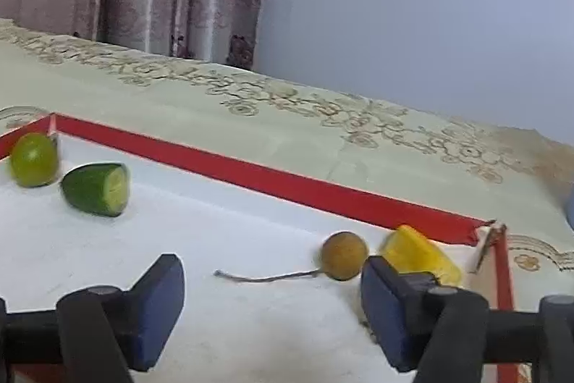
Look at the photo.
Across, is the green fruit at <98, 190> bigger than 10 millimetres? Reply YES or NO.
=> YES
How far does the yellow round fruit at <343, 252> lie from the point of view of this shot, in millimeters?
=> 285 millimetres
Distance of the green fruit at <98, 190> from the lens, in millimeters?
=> 303 millimetres
